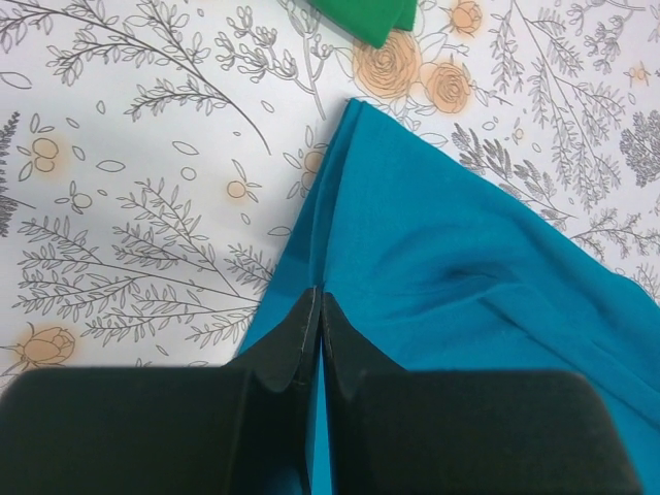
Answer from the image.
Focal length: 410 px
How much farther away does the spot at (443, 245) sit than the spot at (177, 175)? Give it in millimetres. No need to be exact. Roughly 37 mm.
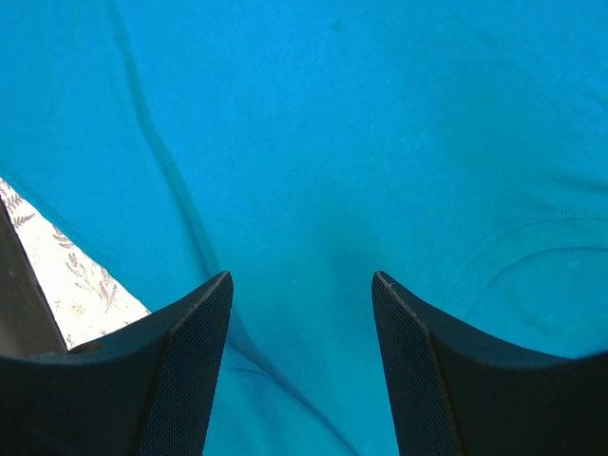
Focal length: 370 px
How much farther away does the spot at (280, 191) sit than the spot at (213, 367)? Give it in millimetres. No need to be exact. Roughly 137 mm.
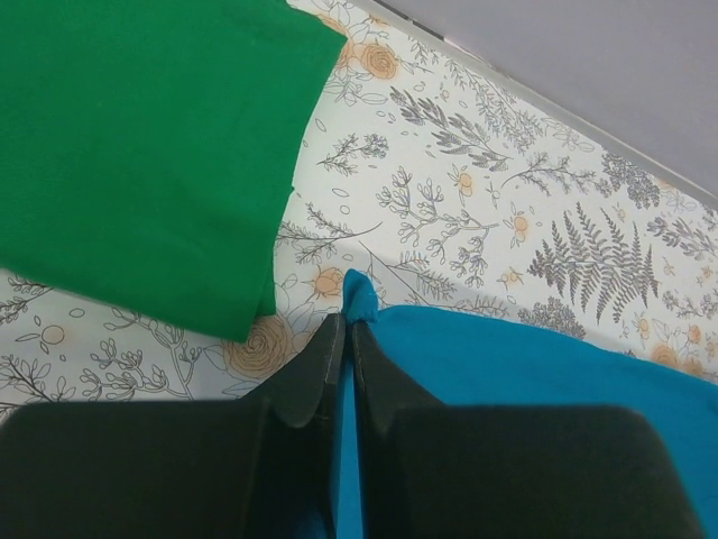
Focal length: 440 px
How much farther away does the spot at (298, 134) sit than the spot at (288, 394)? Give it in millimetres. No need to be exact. Roughly 175 mm.
